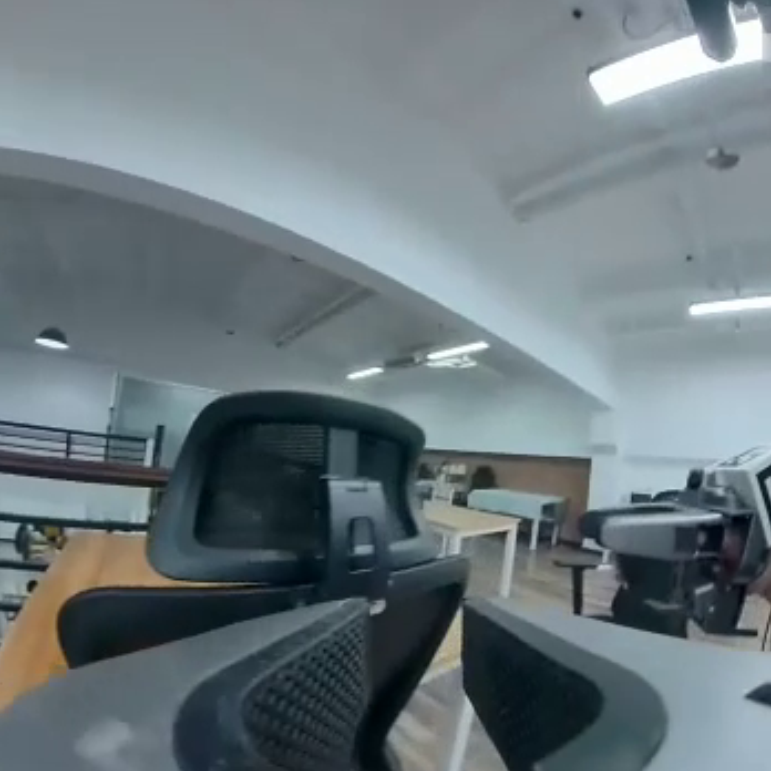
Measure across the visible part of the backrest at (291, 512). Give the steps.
Actual size ~ 18.5 cm
Edge pixels: (291, 393), (291, 583)
Size in pixels = 583 - 393 = 190 px
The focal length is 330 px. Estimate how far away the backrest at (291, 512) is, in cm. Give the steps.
Distance from the camera = focal length * actual size / size in pixels = 330 * 18.5 / 190 = 32.1 cm
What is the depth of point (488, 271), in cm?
254.8
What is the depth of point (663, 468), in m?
3.841
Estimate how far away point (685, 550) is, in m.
0.212
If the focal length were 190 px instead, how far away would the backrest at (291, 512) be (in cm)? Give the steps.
Distance from the camera = focal length * actual size / size in pixels = 190 * 18.5 / 190 = 18.5 cm
